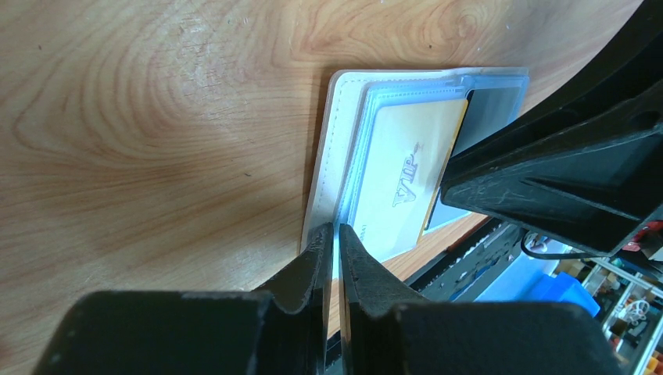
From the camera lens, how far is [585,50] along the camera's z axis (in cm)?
26.2

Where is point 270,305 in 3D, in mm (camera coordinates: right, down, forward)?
(-7, 13, 37)

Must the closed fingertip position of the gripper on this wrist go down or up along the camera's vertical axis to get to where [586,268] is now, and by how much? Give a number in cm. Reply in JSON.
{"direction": "down", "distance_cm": 112.5}

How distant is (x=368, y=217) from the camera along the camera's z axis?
153 millimetres

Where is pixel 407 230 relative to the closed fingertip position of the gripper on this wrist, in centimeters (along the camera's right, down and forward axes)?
(3.9, 0.4, 3.1)

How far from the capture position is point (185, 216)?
10.4cm

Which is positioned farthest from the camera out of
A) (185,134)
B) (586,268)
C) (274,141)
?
(586,268)

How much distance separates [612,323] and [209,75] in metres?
5.798

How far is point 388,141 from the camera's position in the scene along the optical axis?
0.136 meters

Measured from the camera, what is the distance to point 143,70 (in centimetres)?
7.9

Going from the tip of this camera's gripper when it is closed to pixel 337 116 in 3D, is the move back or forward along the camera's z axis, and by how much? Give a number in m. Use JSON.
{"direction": "back", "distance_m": 0.031}

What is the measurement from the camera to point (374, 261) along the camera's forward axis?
101 millimetres

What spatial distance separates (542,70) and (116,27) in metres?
0.247

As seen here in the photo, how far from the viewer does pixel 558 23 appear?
209 mm

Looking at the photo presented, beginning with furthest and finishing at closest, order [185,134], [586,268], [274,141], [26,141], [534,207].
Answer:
[586,268], [534,207], [274,141], [185,134], [26,141]

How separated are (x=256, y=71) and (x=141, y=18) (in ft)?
0.100

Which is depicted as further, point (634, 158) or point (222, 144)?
point (634, 158)

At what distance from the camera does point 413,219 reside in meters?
0.178

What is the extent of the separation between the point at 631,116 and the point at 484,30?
0.236 feet

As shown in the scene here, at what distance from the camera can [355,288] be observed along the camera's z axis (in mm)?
80

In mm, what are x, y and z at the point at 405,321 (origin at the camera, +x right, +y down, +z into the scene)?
(7, 13, 35)

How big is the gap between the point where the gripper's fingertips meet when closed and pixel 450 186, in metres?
0.060

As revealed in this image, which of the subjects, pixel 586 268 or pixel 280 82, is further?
pixel 586 268

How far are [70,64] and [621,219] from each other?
7.98 inches

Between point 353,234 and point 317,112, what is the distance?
0.047m

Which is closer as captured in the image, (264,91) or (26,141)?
(26,141)

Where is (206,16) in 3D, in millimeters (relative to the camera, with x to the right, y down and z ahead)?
(-32, -43, 82)
